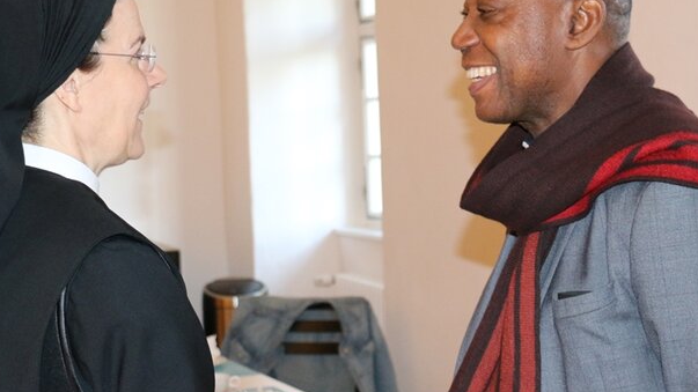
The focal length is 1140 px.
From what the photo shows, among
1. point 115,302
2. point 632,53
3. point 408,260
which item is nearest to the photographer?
point 115,302

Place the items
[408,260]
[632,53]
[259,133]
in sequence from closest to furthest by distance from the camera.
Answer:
[632,53] → [408,260] → [259,133]

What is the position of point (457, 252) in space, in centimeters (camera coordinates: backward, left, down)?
(-419, -40, 21)

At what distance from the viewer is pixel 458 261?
4.19 metres

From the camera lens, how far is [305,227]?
21.2ft

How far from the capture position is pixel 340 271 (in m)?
6.52

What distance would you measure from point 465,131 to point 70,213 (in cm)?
277

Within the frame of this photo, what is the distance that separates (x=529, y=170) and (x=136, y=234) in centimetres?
62

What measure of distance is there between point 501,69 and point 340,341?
3083 mm

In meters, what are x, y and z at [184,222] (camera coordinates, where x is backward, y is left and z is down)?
(-6.83, 0.98, 0.16)

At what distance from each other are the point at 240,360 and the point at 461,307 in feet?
3.46

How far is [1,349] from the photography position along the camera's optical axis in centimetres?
140

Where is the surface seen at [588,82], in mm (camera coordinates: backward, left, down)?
(-1724, -360, -170)

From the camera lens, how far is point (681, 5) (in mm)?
2822

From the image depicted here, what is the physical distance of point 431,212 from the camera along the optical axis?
14.4ft

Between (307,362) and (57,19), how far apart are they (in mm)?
3418

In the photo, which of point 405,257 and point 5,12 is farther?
point 405,257

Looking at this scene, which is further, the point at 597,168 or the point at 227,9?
the point at 227,9

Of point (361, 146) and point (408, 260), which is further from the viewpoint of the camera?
point (361, 146)

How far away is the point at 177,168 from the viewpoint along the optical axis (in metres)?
6.82

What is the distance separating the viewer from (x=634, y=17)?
3.01 meters

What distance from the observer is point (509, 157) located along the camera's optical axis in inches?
71.5

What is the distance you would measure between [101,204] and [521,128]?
2.50ft
